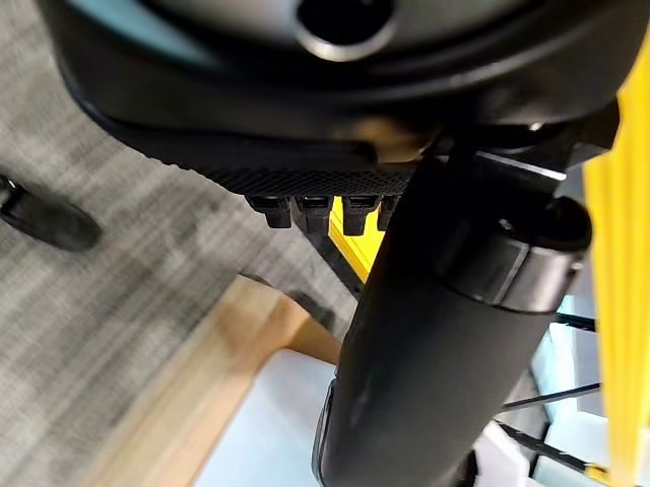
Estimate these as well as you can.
(1) The point at (10, 446) is how far from the camera? Reply in plain English.
Solution: 0.430 metres, roughly.
(2) Say whether the point at (108, 373) sits closer to the lens than the point at (503, 379) does. (Y/N)
Solution: N
(3) What distance separates the point at (326, 108) from the point at (132, 409)? Reply in plain English.
Solution: Roughly 0.633 metres in a straight line.
(4) how far away is the point at (503, 379) from the point at (124, 66)
Reply in plain English.
Solution: 0.086 metres or so.
